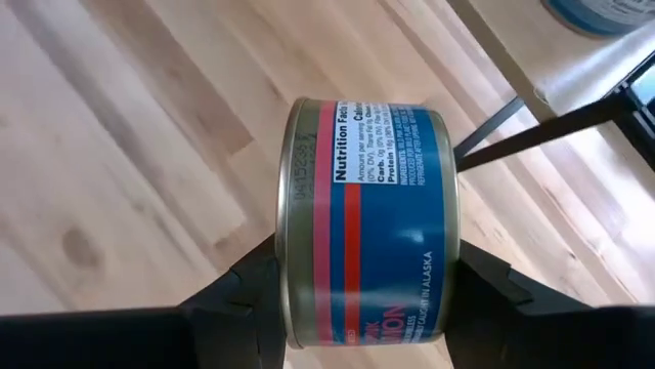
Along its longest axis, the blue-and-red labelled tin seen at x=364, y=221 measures 6.9 cm.
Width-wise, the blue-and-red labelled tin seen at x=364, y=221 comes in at 4.4 cm.
